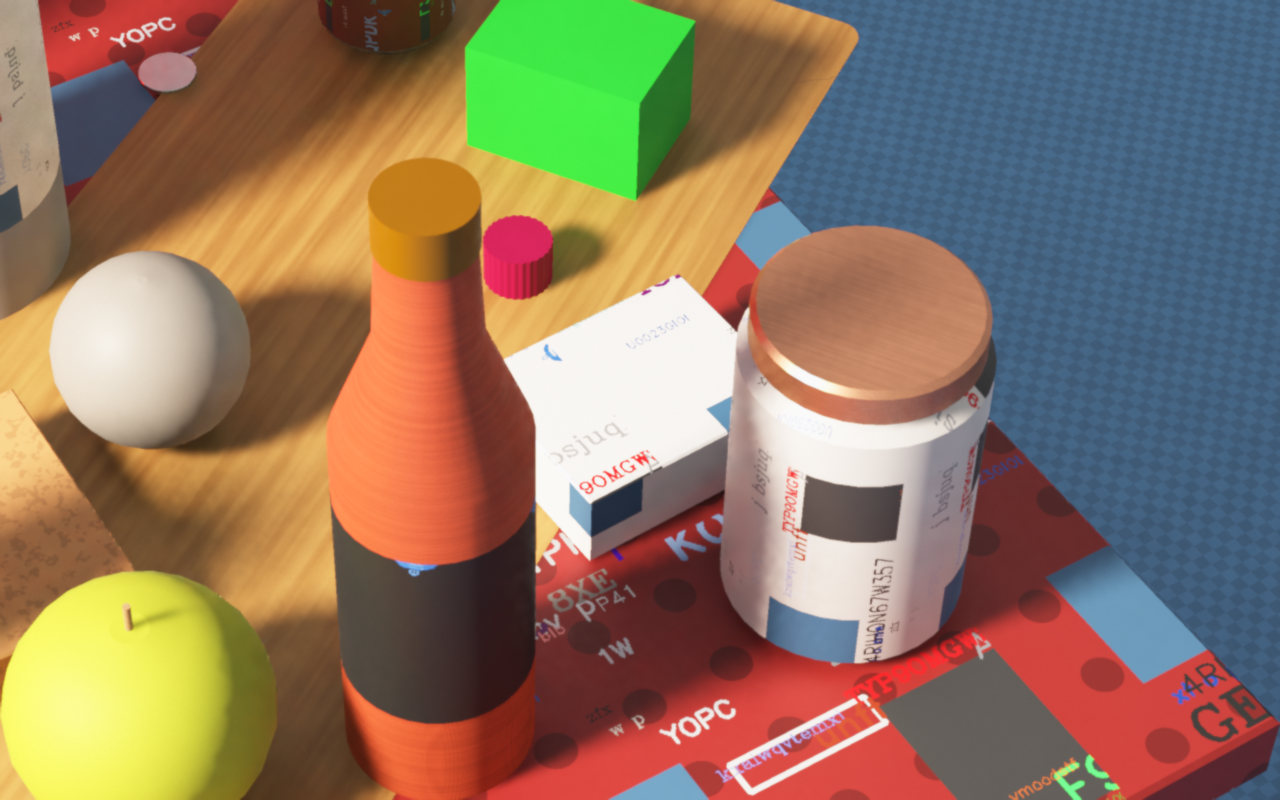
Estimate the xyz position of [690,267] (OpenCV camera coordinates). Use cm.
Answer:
(1.8, -4.8, 116.1)

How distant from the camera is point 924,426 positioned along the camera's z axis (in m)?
0.959

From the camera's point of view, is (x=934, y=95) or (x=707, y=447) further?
(x=934, y=95)

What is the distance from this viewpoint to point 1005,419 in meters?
2.125

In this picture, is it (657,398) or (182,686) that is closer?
(182,686)

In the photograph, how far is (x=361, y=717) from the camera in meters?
0.984

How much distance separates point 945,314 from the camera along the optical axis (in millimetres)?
968

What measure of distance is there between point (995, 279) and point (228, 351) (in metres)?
1.214

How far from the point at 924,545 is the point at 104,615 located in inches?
9.93

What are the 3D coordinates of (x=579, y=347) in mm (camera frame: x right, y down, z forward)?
(-21, -18, 1091)

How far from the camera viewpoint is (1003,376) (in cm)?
215.1

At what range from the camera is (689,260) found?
116.3 centimetres

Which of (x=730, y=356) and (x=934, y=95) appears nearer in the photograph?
(x=730, y=356)

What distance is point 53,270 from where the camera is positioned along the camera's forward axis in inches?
45.03

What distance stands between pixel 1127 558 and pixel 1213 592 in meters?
0.058

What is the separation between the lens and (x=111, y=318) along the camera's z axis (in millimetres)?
1049

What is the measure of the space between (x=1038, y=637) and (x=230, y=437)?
0.926 feet
